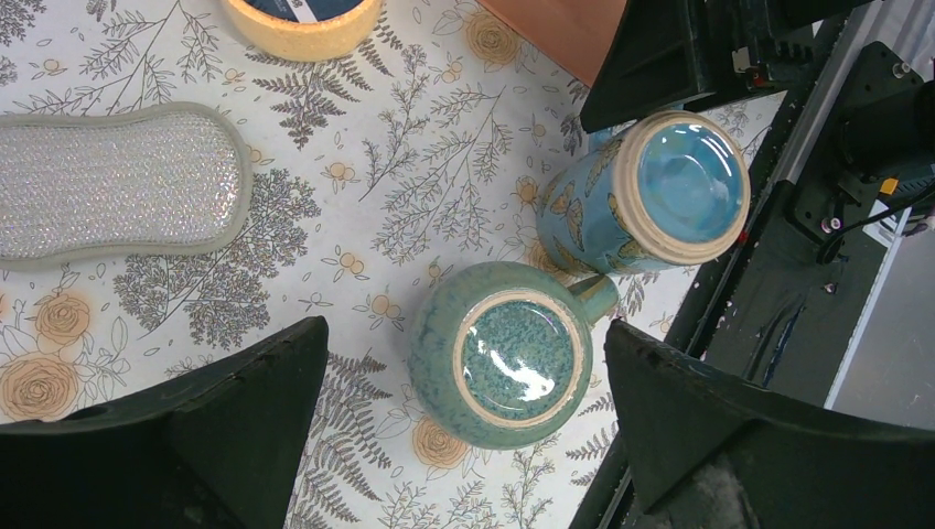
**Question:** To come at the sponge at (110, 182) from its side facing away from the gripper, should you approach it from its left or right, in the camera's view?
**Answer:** Left.

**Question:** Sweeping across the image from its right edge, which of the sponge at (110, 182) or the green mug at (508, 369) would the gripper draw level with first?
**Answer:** The green mug.

